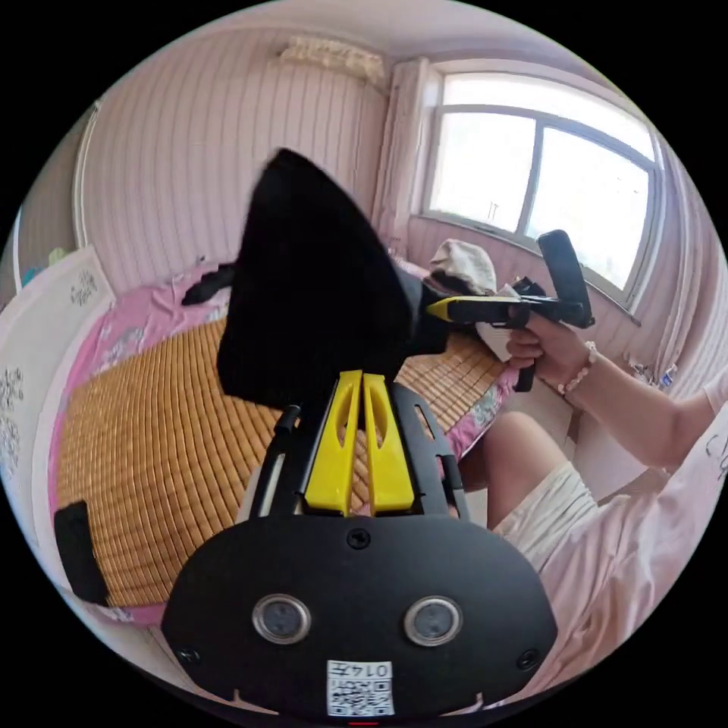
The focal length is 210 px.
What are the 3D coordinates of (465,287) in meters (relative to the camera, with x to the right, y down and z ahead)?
(0.375, -0.318, 0.728)

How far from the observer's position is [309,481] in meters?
0.065

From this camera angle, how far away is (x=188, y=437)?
383mm

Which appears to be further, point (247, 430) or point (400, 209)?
point (400, 209)

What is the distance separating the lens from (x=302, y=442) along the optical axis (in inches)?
3.06

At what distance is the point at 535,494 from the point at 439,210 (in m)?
2.472

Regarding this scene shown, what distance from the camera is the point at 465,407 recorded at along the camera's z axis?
21.95 inches

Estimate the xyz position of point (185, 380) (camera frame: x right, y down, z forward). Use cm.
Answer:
(-55.2, 3.0, 50.4)

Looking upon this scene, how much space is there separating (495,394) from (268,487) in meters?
0.719

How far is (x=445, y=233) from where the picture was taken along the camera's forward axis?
1752 mm

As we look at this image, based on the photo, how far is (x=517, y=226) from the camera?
4.297 ft

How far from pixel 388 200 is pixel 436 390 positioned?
7.274 ft

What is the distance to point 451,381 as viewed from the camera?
0.627m

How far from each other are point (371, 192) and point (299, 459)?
103.77 inches

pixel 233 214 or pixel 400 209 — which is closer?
pixel 233 214

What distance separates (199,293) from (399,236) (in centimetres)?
197.7

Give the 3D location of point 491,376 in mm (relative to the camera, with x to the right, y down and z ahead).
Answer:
(429, 21, 670)

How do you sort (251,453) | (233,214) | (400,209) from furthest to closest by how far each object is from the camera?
(400,209) → (233,214) → (251,453)

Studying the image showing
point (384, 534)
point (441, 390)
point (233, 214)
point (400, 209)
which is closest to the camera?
point (384, 534)

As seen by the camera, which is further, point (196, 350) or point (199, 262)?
point (199, 262)

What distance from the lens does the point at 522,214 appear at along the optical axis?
48.15 inches

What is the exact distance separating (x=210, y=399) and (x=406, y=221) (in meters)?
2.377

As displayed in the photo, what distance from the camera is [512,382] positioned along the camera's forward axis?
2.206 ft
